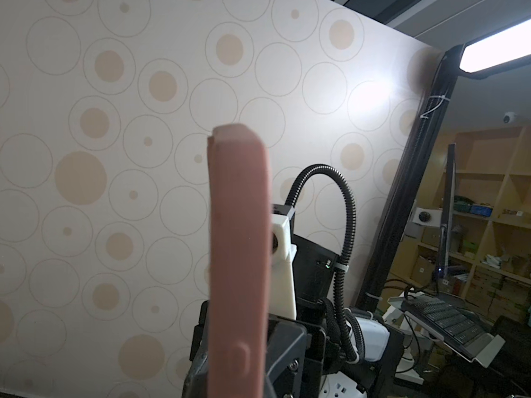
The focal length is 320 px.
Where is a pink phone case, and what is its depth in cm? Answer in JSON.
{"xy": [238, 159], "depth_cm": 5.5}
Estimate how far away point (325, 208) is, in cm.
74.5
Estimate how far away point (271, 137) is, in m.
0.708
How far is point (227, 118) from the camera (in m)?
0.692
